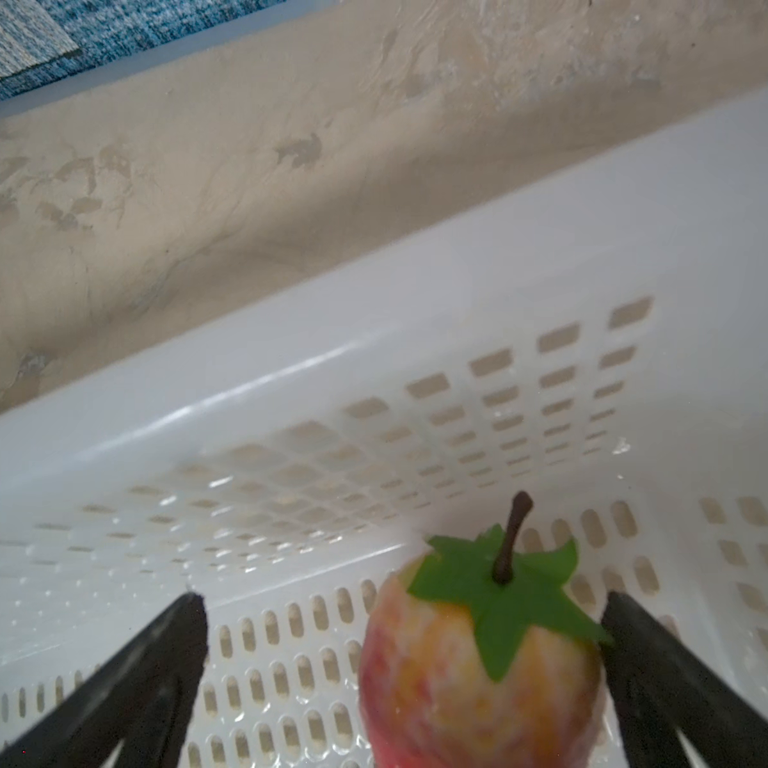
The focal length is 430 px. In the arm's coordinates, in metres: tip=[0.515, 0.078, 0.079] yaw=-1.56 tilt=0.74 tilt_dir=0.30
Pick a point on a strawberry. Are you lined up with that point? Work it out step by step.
Strawberry: pixel (475, 671)
Where the gripper would land if lowered vertically: (398, 625)
Error right in the picture ≈ 0.017 m
Error up in the picture ≈ -0.005 m
Picture right, in the arm's axes = (cos(yaw), sin(yaw)) = (cos(-1.56), sin(-1.56)) = (0.011, -1.000)
Picture up, in the arm's axes = (-sin(yaw), cos(yaw)) = (1.000, 0.011)
Move = error right · picture right + error up · picture up = 0.017 · (0.011, -1.000) + (-0.005) · (1.000, 0.011) = (-0.005, -0.017) m
Goal = tip + move = (0.515, 0.078) + (-0.005, -0.017) = (0.510, 0.061) m
Length of the move = √((-0.005)² + (-0.017)²) = 0.018 m
Lined up (within 0.02 m)? 0.018 < 0.02, so yes
